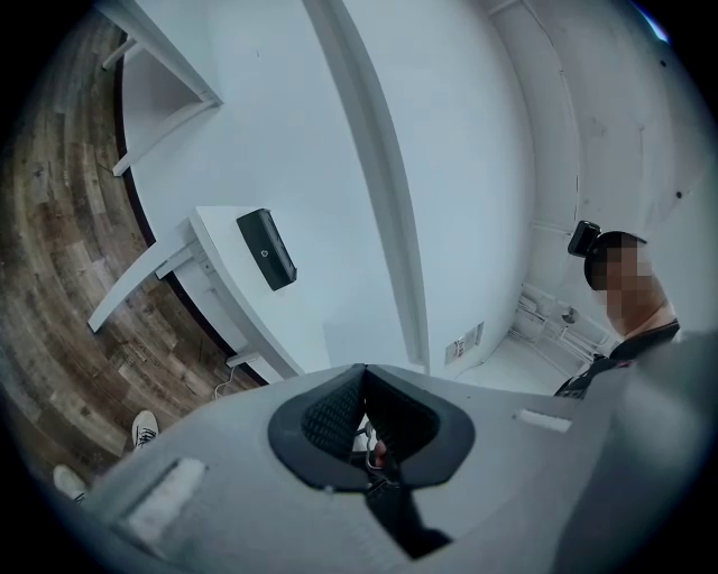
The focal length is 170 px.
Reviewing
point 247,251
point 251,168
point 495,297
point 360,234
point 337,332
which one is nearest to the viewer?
point 247,251

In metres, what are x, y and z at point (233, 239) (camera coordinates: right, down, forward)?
(-0.307, -0.111, 0.347)

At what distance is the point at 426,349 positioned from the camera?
153.0 centimetres

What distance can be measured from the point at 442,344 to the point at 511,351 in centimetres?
215.6

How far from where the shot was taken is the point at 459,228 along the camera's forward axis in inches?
40.22

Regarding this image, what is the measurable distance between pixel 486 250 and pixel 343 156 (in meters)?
1.32

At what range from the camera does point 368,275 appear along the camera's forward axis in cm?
107.8

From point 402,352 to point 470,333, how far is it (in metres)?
0.90

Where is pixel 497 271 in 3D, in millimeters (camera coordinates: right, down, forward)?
(1405, -134, 1459)

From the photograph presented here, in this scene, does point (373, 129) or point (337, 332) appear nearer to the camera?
point (373, 129)

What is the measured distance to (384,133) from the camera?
2.275 ft

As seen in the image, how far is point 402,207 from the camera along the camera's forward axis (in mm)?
902

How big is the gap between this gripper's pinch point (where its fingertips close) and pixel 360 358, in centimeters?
138.4

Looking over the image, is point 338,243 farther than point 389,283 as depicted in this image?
No

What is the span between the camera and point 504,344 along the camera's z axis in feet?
8.17

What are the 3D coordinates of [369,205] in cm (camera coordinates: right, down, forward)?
(5.1, -44.7, 90.1)

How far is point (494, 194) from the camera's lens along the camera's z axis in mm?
1027

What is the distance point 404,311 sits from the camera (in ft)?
4.38

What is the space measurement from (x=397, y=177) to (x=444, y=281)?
78.9 centimetres

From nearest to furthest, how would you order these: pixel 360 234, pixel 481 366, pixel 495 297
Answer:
pixel 360 234, pixel 495 297, pixel 481 366

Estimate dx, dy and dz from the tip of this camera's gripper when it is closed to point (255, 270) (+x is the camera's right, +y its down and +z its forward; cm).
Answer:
(-29.6, -9.2, 30.8)

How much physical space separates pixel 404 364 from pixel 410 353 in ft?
0.54

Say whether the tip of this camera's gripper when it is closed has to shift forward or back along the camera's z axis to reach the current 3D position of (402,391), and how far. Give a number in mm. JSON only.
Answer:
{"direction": "back", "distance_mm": 36}

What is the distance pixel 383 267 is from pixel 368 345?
26.40 inches

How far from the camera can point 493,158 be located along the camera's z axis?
88.6cm

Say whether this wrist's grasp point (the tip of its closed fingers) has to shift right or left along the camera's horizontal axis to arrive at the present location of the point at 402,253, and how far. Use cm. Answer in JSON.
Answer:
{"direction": "right", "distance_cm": 26.9}

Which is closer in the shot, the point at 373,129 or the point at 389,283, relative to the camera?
the point at 373,129
